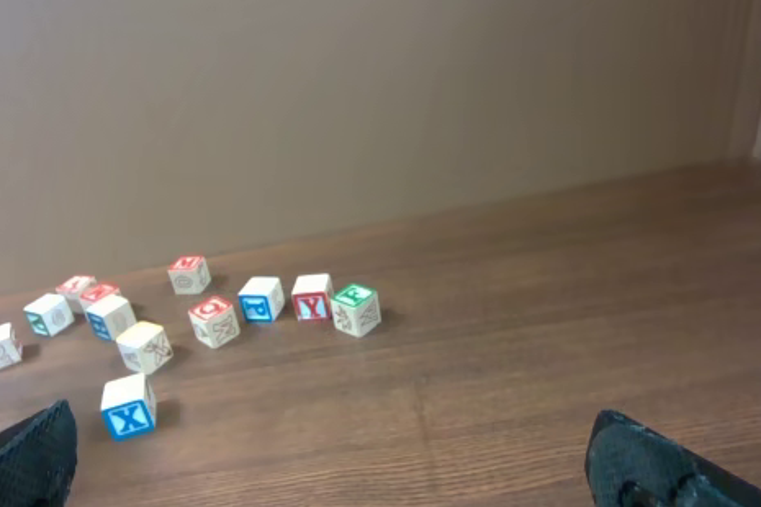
Since the red-faced cube at (313, 288) won't move, the blue-print cube at (128, 399) must go to the right in the image to meet it.
The vertical direction in the picture that takes the red-faced cube at (313, 288) to the blue-print cube at (128, 399) is down.
